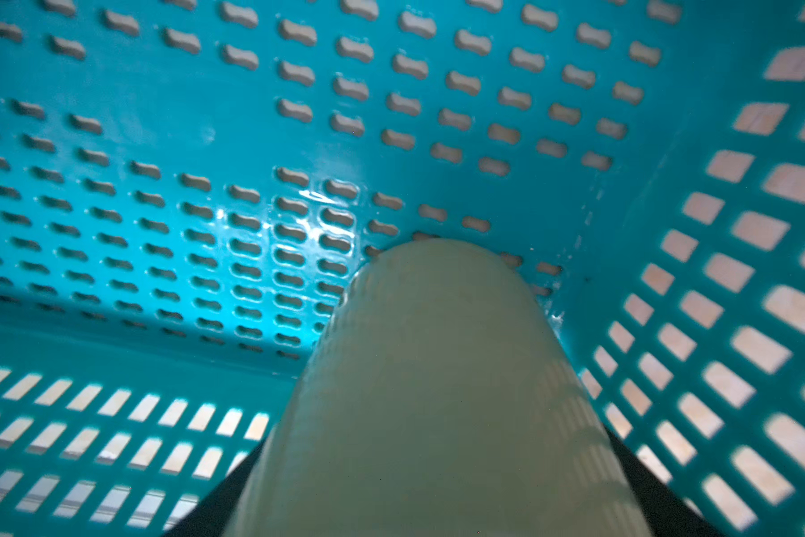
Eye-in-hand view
Please estimate how far the turquoise basket at <230, 146> lies ahead of the gripper tips along its pointing axis. Give it in millimeters. Number only.
=> 37
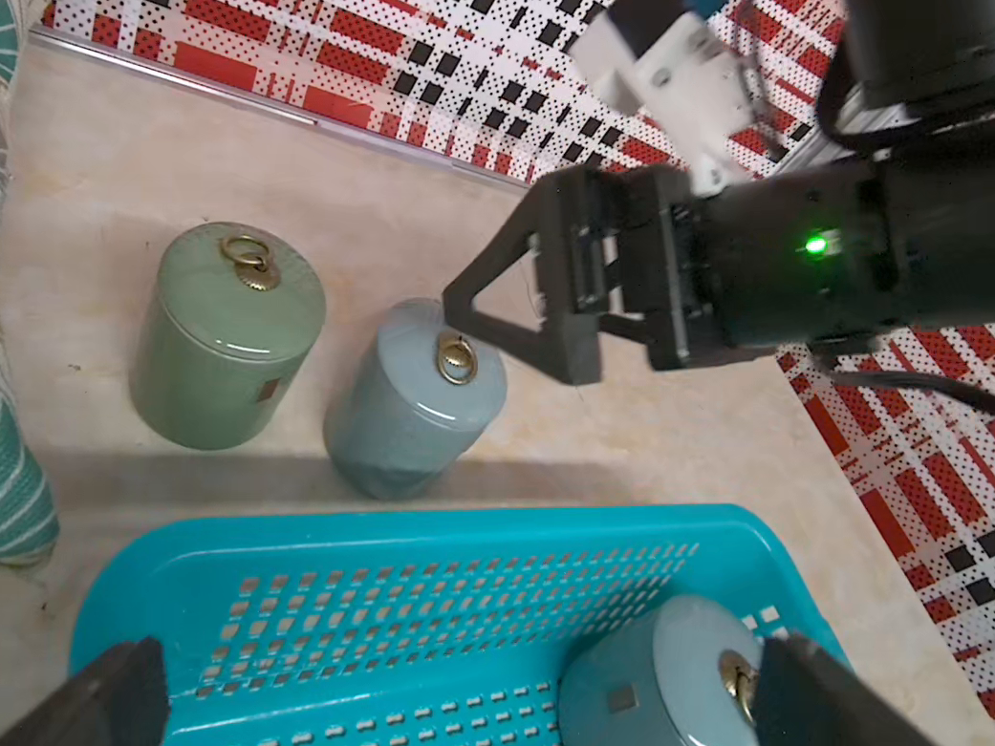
Please estimate how far the turquoise basket at <374, 641> lies ahead of the gripper tips along its pointing axis. Give it in millimeters. Number only.
=> 132
